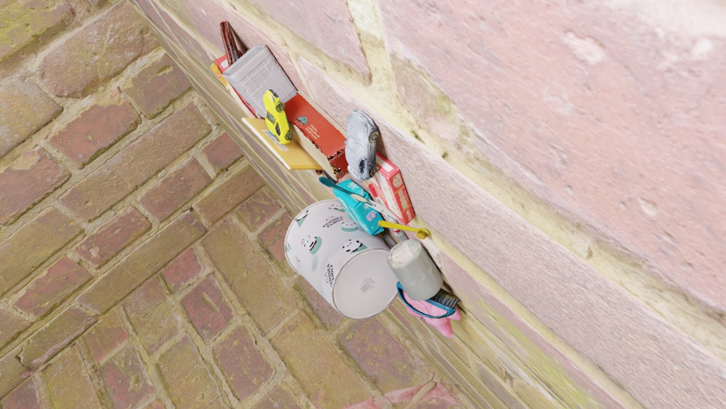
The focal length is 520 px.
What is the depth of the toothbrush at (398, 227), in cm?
101.4
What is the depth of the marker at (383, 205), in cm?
105.6
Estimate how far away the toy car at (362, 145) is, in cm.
79.6
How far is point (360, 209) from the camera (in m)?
1.150
